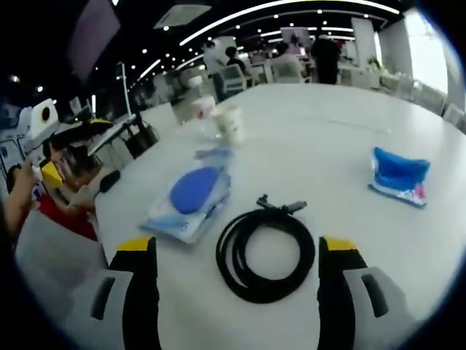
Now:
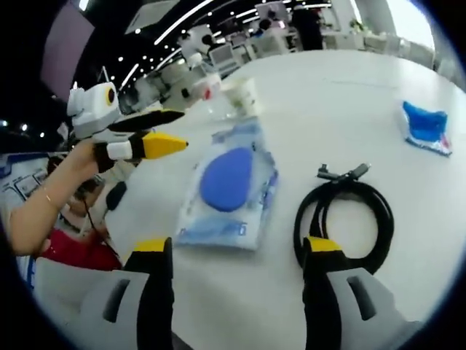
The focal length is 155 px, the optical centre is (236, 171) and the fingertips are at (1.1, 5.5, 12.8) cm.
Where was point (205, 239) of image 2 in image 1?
[160, 228]
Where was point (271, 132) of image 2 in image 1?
[246, 157]
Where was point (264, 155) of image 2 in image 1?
[226, 178]
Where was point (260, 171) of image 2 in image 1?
[218, 189]
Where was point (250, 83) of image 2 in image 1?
[236, 112]
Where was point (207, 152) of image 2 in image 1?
[188, 164]
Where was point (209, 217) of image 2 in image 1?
[169, 214]
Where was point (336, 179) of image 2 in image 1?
[268, 209]
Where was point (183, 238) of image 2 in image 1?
[147, 224]
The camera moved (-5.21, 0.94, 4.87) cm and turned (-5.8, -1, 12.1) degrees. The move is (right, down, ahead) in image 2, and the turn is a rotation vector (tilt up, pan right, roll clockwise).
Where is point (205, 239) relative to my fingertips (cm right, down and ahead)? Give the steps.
In image 1: (160, 228)
Lens distortion: too large to triangulate
Depth ~ 13.9 cm
Right of the camera ~ -3.0 cm
Down from the camera ~ 6.6 cm
Offset = (right, down, depth) - fingertips = (-3.0, 6.6, 13.9) - (1.1, 5.5, 12.8) = (-4.1, 1.1, 1.1) cm
Between the fingers? maybe
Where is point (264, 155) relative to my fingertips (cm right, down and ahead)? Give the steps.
In image 1: (226, 178)
Lens distortion: small
Without the rotation = (226, 178) rotated by (5.8, 1, -12.1) degrees = (229, 164)
Parallax in x = 229 - 264 = -35 px
Pixels from centre = 229 - 236 = -7 px
Depth = (focal length * move right - pixels from centre * move ahead) / parallax = (155 * (-5.21) - (-7) * 4.87) / (-35) = (-807.55 - (-34.09)) / (-35) = -773.46 / (-35) = 22.1 cm
Right of the camera ~ 4.1 cm
Down from the camera ~ -2.4 cm
Offset = (right, down, depth) - fingertips = (4.1, -2.4, 22.1) - (1.1, 5.5, 12.8) = (3.0, -7.9, 9.3) cm
Between the fingers? no
